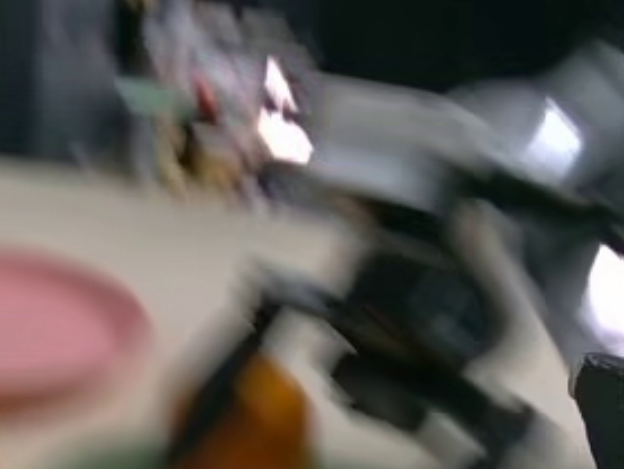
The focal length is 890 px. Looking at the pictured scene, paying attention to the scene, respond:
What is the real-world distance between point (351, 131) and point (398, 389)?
0.090 metres

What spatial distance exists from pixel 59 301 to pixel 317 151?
34.4cm

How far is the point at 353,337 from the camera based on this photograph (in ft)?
0.959

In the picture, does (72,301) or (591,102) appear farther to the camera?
(72,301)

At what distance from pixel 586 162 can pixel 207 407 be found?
159 mm

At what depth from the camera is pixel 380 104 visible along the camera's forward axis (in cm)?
24.4

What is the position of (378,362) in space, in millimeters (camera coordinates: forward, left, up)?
(292, -21, -42)

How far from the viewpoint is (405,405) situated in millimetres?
288

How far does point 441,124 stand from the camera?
23.9cm

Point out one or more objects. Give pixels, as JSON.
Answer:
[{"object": "orange fruit", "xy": [243, 418]}]

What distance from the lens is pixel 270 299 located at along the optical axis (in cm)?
29.2

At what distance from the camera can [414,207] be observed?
0.243 meters

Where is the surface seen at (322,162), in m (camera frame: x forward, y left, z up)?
(0.247, -0.002, 0.019)

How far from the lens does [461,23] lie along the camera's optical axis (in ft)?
3.184

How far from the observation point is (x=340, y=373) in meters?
0.298

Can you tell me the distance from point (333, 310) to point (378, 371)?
25 mm
